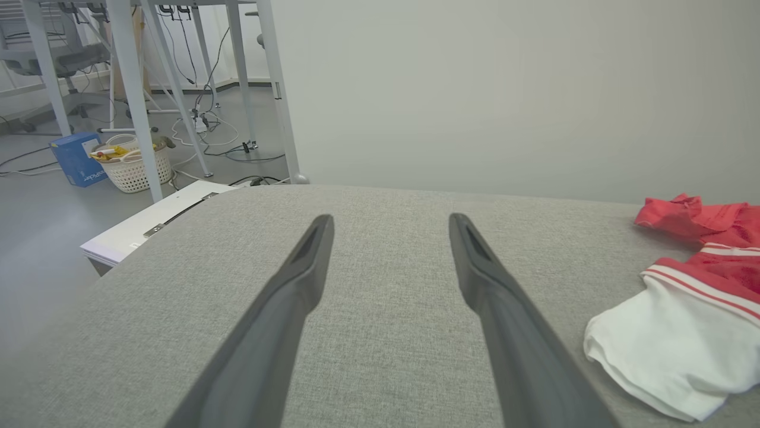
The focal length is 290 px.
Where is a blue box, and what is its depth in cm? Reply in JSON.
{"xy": [76, 157], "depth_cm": 113.6}
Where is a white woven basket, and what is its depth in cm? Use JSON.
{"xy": [134, 172], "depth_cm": 109.7}
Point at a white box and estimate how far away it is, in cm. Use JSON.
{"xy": [149, 223], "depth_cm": 66.9}
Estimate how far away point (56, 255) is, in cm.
84.9
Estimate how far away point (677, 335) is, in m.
0.196
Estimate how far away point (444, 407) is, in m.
0.168
